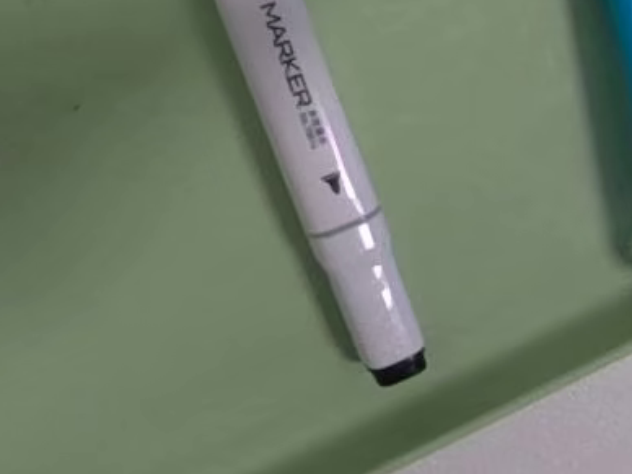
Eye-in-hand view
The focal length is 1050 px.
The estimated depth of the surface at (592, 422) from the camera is 24.9 cm.
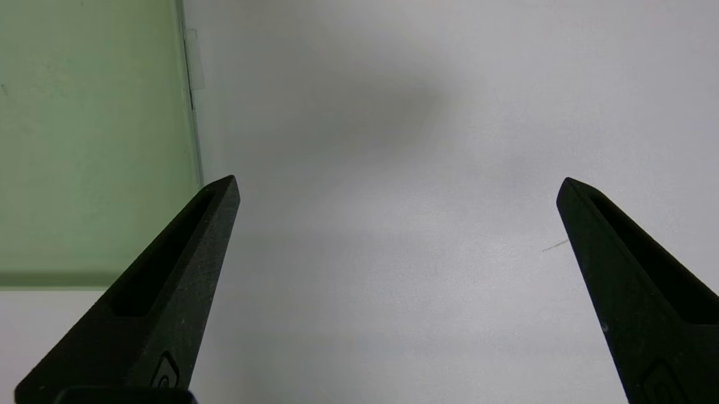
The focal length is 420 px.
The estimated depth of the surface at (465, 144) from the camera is 22.3 cm.
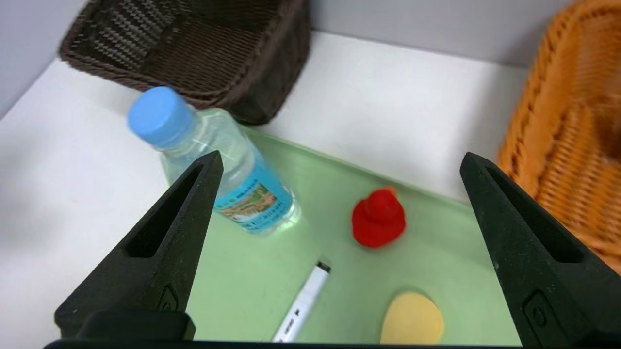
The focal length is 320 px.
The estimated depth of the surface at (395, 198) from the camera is 26.9 cm.
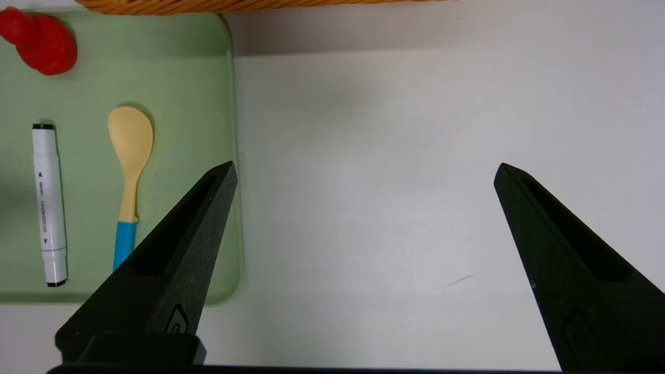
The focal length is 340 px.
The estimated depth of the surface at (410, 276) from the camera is 31.0 cm.
